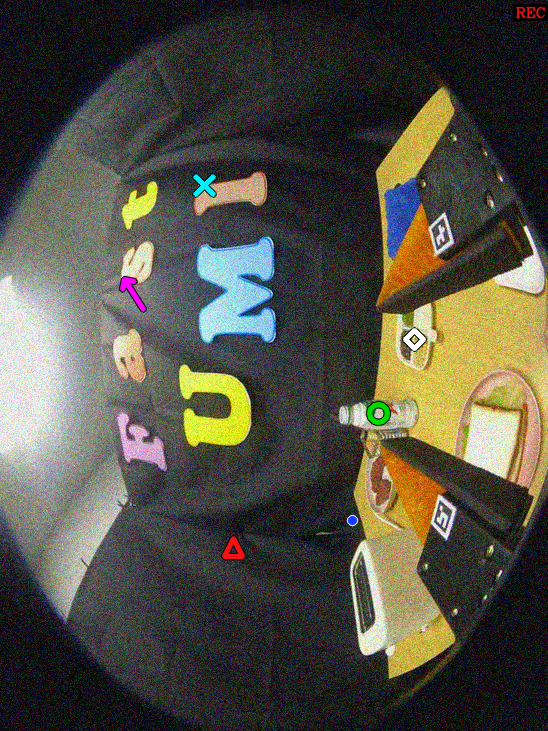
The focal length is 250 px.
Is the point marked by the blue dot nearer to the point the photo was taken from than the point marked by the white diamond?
No.
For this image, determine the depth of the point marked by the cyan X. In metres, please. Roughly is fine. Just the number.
0.67
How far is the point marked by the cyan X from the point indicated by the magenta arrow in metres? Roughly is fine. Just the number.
0.51
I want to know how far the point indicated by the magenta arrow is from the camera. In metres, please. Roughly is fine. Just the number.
0.76
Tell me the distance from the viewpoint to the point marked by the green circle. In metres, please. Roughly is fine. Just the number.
0.41
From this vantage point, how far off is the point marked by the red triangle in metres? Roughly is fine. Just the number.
0.78
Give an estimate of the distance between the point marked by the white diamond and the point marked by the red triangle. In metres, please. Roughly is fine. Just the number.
1.02
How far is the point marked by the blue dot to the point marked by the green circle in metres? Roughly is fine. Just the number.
0.72
